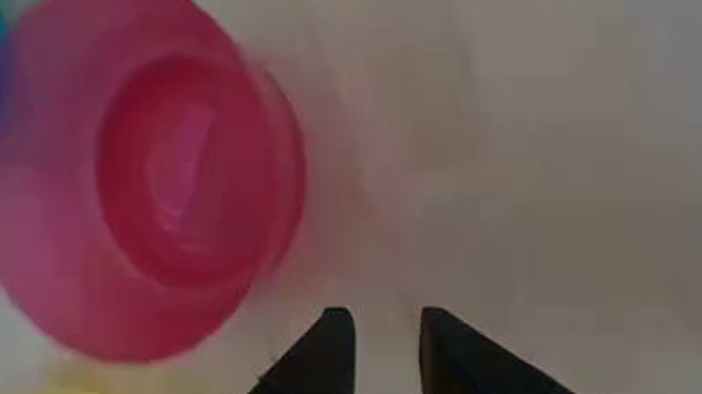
From the lens, the spot at pixel (x=99, y=155) is about nine inches away.
The distance between the lens and the spot at pixel (x=476, y=171) is seven inches.
The camera is separated from the spot at pixel (x=431, y=60) by seven inches.
The spot at pixel (x=540, y=355) appears at a camera distance of seven inches.
The Euclidean distance from the spot at pixel (x=540, y=355) to the spot at pixel (x=476, y=171) measures two inches.
